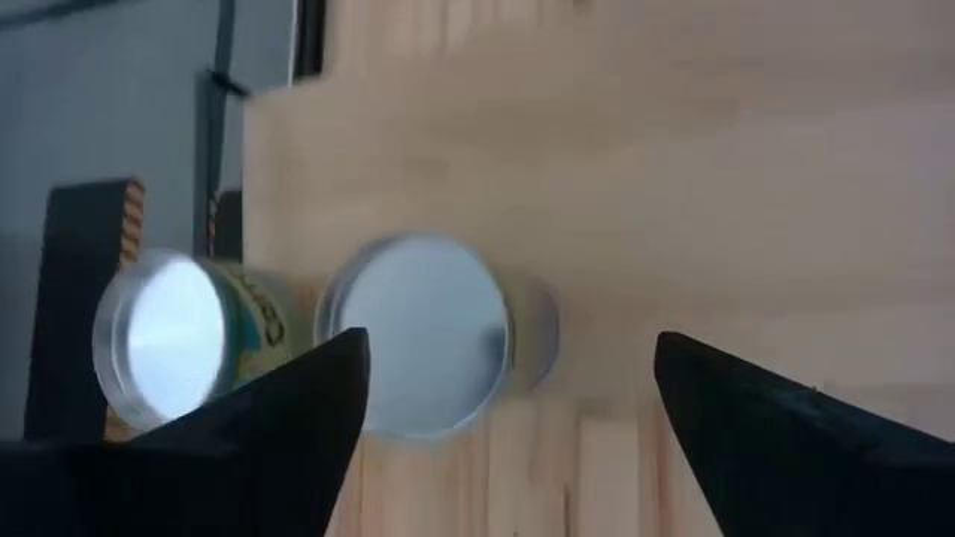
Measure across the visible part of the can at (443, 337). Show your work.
Actual size ≈ 6.2 cm
Endpoints: (389, 238), (484, 411)
Size in the image = √((484 - 389)² + (411 - 238)²) = 197 px
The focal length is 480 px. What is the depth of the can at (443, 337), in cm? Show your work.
Depth = focal length · actual size / size in the image = 480 · 6.2 / 197 = 15.1 cm
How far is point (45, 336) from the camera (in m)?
1.650
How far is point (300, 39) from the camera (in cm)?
47.0
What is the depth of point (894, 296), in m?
0.193
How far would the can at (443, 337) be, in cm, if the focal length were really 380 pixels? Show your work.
Depth = focal length · actual size / size in the image = 380 · 6.2 / 197 = 12.0 cm
